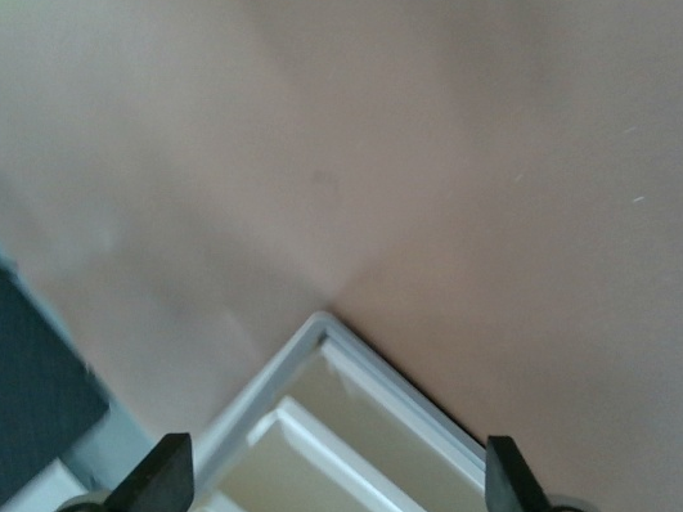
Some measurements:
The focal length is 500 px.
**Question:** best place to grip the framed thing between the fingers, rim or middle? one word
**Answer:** Rim

**Question:** Along the viewing direction, how far away is the point at (341, 476)? [cm] Use a full sentence.
**Answer:** Measured from the camera, the point at (341, 476) is 33.2cm away.

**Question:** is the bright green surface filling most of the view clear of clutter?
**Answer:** It's pinkish-beige rather than green, and it looks clear apart from a few small marks.

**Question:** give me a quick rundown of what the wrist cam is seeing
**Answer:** Mostly a plain, slightly blurry pinkish-beige surface with soft shadows. At the bottom, between two dark gripper fingers, there's the corner of a white-framed object with cream insides and a white inner ridge. A dark panel with a pale blue-grey edge comes in from the left.

